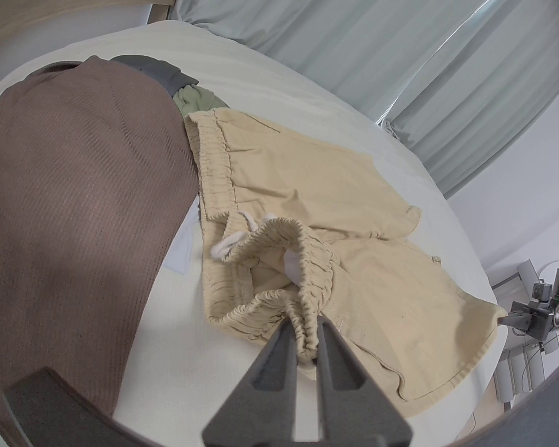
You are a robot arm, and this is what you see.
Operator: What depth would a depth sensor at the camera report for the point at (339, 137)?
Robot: The distance from the camera to the point at (339, 137) is 471 mm.
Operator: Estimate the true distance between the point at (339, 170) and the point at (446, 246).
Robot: As the crow flies, the point at (339, 170) to the point at (446, 246) is 455 mm.
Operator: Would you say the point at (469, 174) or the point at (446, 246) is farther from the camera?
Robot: In this photo, of the point at (469, 174) and the point at (446, 246), the more distant one is the point at (469, 174).
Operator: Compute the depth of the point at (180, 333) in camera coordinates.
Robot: The range from the camera to the point at (180, 333) is 117 mm.
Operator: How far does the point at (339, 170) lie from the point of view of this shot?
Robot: From where the picture was taken, the point at (339, 170) is about 340 mm away.
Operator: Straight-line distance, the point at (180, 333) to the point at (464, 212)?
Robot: The estimated distance from the point at (464, 212) to the point at (180, 333) is 2315 mm.
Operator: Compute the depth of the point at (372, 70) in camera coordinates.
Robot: Seen from the camera, the point at (372, 70) lies at a depth of 847 mm.
